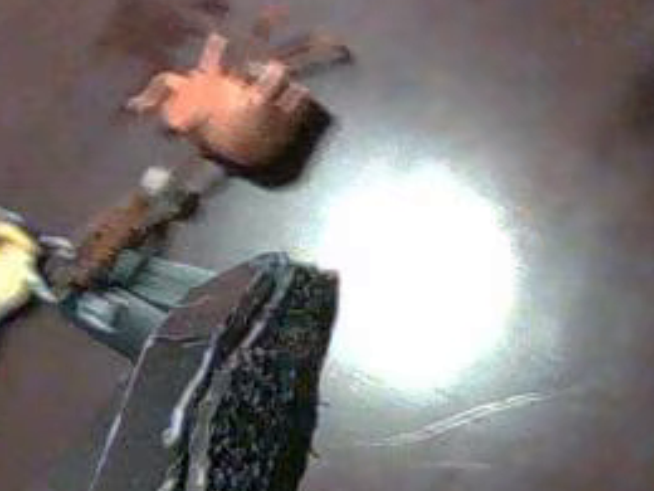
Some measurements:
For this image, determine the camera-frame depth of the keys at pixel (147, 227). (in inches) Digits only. 8.1
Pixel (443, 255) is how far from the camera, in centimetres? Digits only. 17.6
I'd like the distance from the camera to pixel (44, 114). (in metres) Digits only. 0.234
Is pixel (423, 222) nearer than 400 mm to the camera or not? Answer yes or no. yes
